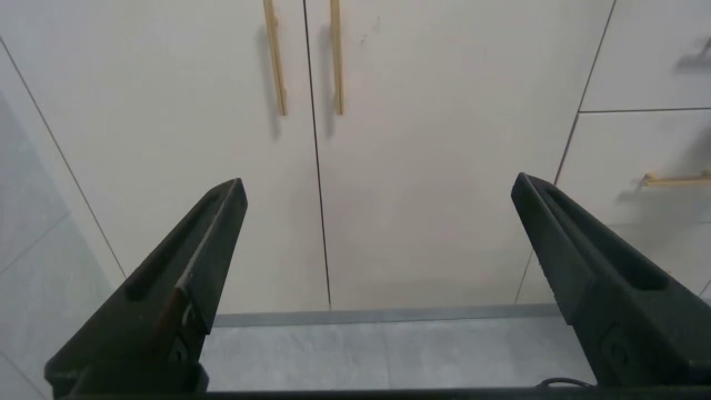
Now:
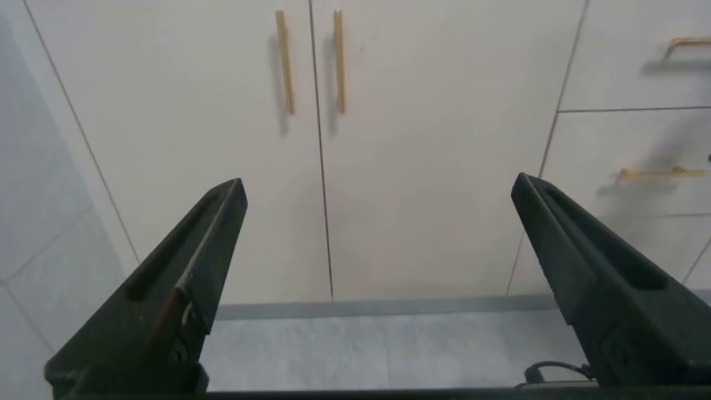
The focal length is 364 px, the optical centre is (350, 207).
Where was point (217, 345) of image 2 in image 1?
[210, 354]
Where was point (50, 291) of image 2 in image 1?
[22, 307]
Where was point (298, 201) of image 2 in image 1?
[292, 207]
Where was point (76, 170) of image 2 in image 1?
[49, 174]
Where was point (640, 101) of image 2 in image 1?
[671, 100]
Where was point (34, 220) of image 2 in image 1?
[1, 231]
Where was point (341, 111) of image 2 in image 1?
[339, 112]
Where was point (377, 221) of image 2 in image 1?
[378, 228]
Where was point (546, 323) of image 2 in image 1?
[555, 332]
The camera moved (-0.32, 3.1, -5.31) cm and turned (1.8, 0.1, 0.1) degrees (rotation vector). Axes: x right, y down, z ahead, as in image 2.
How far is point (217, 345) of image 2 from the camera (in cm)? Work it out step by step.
In image 1: (210, 354)
Lens distortion: small
Without the rotation = (210, 354) rotated by (-1.8, -0.1, -0.1) degrees = (208, 368)
Disparity in y = 368 - 345 = 23 px
Pixels from centre = 368 - 207 = 161 px
Depth = (focal length × move down - pixels from centre × move ahead) / disparity = (364 × 3.1 - 161 × (-5.31)) / 23 = (1128.4 - (-854.91)) / 23 = 1983.31 / 23 = 86.2 cm
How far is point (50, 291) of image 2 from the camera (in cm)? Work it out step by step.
In image 1: (22, 307)
Lens distortion: small
Without the rotation = (22, 307) rotated by (-1.8, -0.1, -0.1) degrees = (18, 320)
Disparity in x = 18 - 50 = -32 px
Pixels from centre = 18 - 350 = -332 px
Depth = (focal length × move right - pixels from centre × move ahead) / disparity = (364 × (-0.32) - (-332) × (-5.31)) / (-32) = (-116.48 - 1762.92) / (-32) = -1879.4 / (-32) = 58.7 cm
